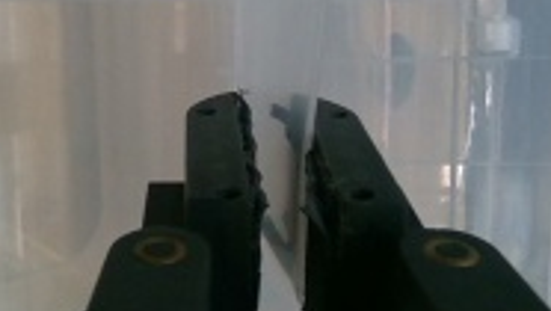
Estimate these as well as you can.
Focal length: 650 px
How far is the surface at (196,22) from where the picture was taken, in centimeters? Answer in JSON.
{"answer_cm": 32.0}

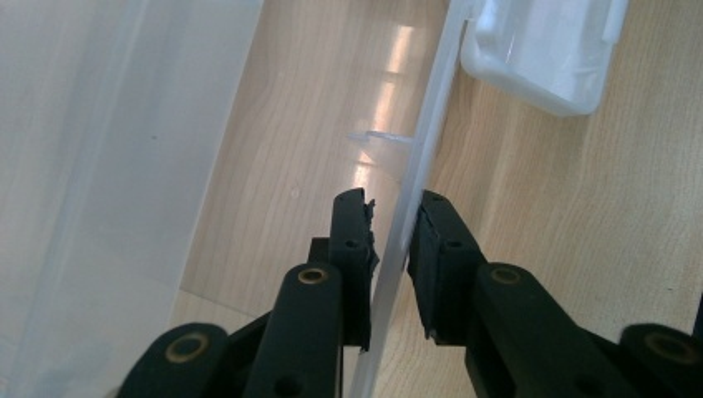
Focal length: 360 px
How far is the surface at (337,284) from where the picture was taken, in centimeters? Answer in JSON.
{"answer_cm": 7.1}

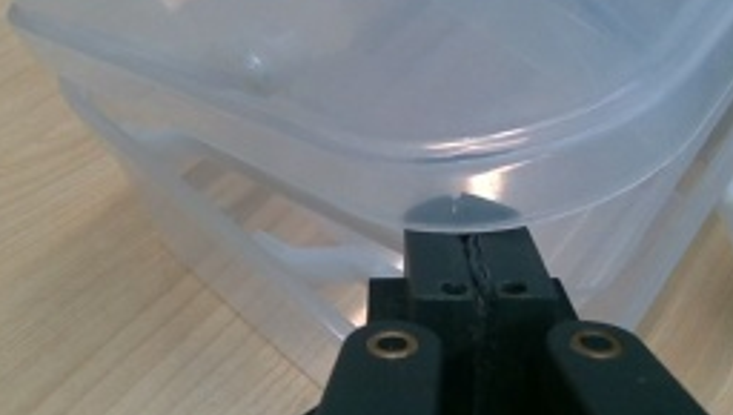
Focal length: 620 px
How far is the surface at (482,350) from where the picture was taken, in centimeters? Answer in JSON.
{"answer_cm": 8.2}

